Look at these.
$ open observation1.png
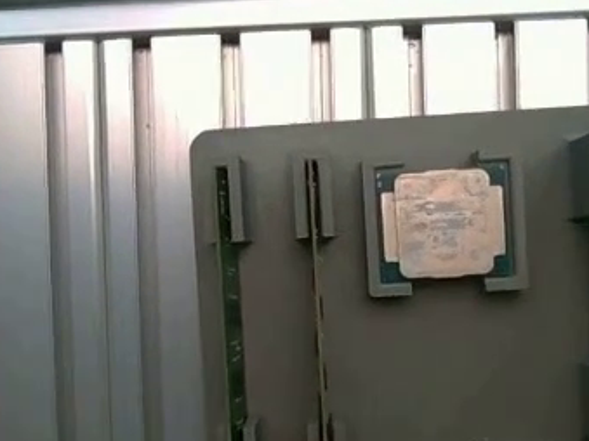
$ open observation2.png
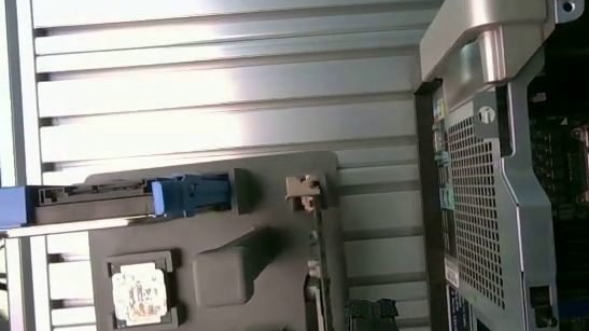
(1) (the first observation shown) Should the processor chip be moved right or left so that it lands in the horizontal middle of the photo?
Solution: left
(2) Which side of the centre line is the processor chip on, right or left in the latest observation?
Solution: left
